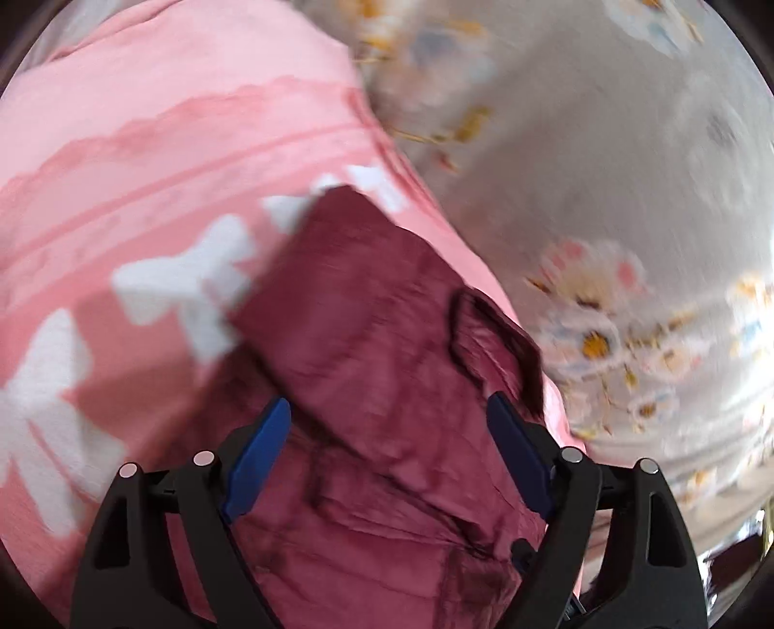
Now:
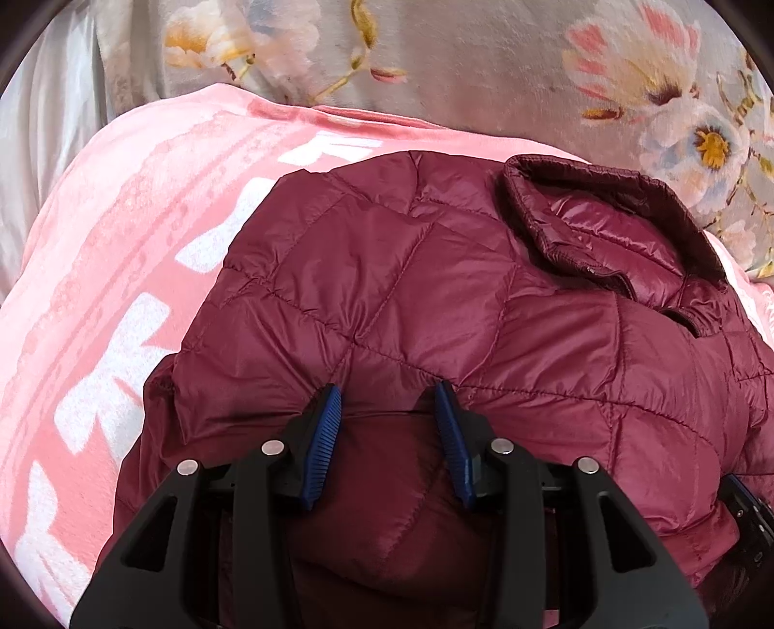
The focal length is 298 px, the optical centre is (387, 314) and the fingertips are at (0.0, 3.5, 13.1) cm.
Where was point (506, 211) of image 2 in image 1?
[450, 314]
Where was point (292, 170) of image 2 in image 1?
[354, 188]
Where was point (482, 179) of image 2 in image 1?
[450, 287]
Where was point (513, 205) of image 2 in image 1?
[455, 314]
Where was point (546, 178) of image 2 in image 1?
[480, 309]
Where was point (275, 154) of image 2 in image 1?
[349, 160]
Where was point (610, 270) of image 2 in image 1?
[480, 376]
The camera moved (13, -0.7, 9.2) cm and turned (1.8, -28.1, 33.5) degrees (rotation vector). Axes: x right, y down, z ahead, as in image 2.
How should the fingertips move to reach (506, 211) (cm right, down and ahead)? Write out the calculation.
Match in image 1: (450, 314)
Lens distortion: too large to triangulate
Depth by eye ≈ 18.1 cm
Right of the camera ≈ 8.0 cm
Down from the camera ≈ -6.9 cm
Offset = (right, down, depth) - fingertips = (8.0, -6.9, 18.1) - (0.0, 3.5, 13.1) = (8.0, -10.4, 5.0) cm
If I closed now, would that point be between the fingertips? no
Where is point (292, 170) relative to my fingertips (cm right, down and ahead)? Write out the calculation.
Match in image 1: (354, 188)
Lens distortion: noticeable, but triangulation still works here
With the camera's turn undone = (354, 188) rotated by (-1.8, 28.1, -33.5) degrees = (432, 194)
Disparity in x = 432 - 292 = 140 px
Pixels from centre = 432 - 387 = 45 px
Depth = (focal length × move right - pixels from centre × move ahead) / disparity = (298 × 13 - 45 × 9.2) / 140 = (3874 - 414) / 140 = 3460 / 140 = 24.7 cm
Right of the camera ≈ -8.9 cm
Down from the camera ≈ -13.6 cm
Offset = (right, down, depth) - fingertips = (-8.9, -13.6, 24.7) - (0.0, 3.5, 13.1) = (-8.9, -17.1, 11.6) cm
If I closed now, would that point be between the fingertips? no
